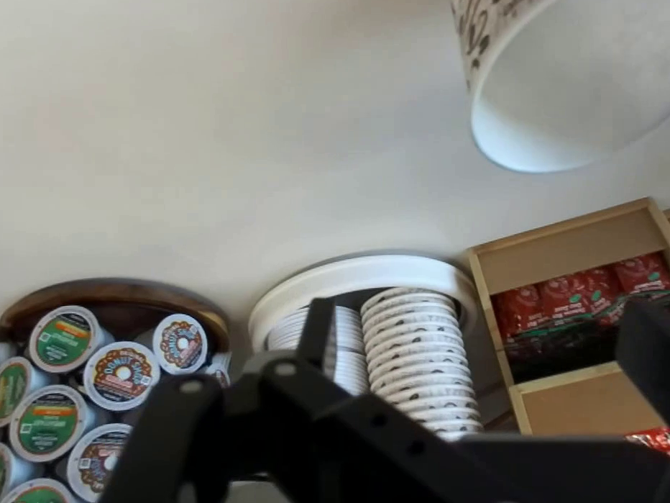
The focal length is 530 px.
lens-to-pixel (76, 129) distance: 30 cm
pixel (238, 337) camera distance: 54 cm
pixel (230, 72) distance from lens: 28 cm
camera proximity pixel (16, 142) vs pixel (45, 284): Pixel (16, 142)
